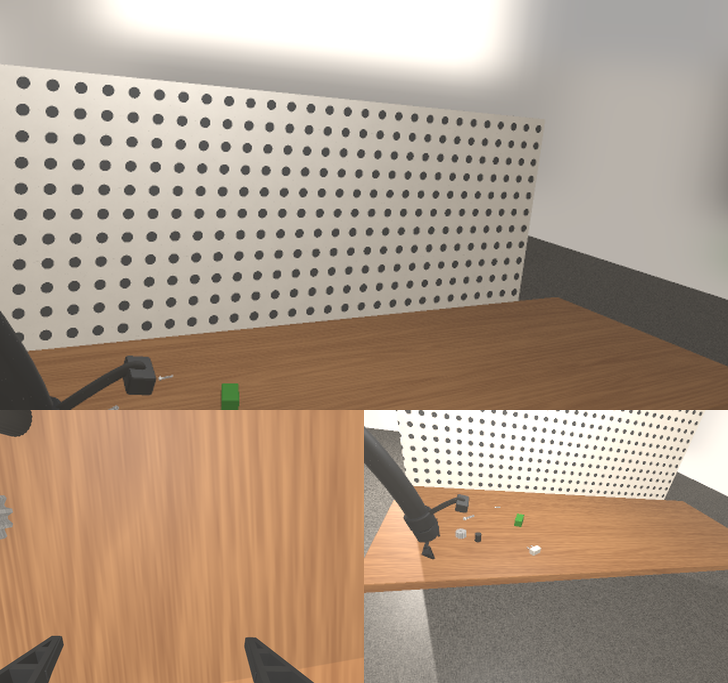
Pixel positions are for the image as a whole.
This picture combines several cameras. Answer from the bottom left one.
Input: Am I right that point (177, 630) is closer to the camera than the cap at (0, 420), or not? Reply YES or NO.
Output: NO.
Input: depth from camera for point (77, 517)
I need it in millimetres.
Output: Approx. 192 millimetres.
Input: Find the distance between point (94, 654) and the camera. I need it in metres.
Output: Approx. 0.206 metres.
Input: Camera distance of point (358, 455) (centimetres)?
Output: Approx. 16.8 centimetres.
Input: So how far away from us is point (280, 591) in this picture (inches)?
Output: Approx. 7.3 inches.
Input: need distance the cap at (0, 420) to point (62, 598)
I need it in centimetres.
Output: Approx. 10.7 centimetres.
